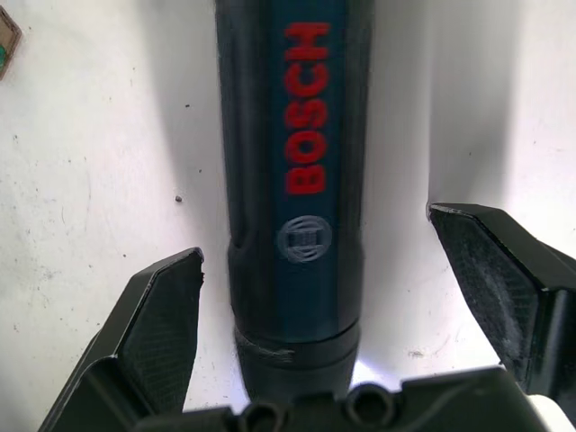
more remote of pixel (x=483, y=105) and pixel (x=262, y=116):
pixel (x=483, y=105)
pixel (x=2, y=174) or pixel (x=463, y=220) farther away:
pixel (x=2, y=174)
pixel (x=513, y=209) camera depth:
4 inches
pixel (x=72, y=117) distance from lens:
4 inches
pixel (x=72, y=117)–pixel (x=513, y=209) distance:
5 inches
